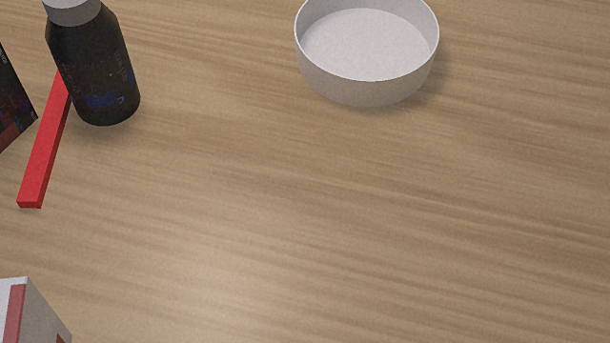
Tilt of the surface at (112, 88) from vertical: 0°
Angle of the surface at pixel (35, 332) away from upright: 0°
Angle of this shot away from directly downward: 35°
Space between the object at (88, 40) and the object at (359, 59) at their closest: 4.2 inches
